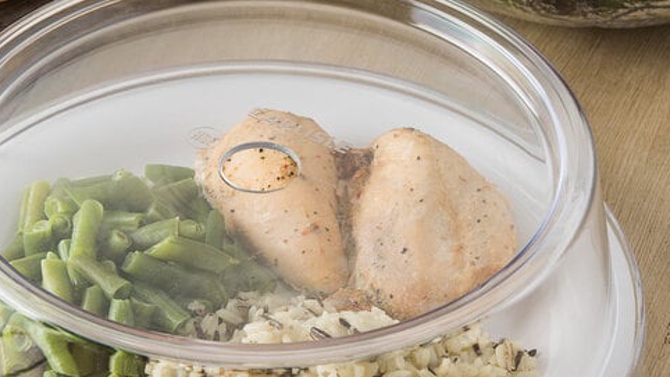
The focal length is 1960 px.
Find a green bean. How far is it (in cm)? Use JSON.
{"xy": [191, 253], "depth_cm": 68.8}
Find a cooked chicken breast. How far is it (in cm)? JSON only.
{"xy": [424, 224], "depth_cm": 70.5}
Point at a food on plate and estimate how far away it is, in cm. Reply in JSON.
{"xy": [267, 297], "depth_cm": 68.4}
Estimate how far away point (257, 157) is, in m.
0.734
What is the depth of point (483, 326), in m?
0.638
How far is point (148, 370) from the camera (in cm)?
63.6
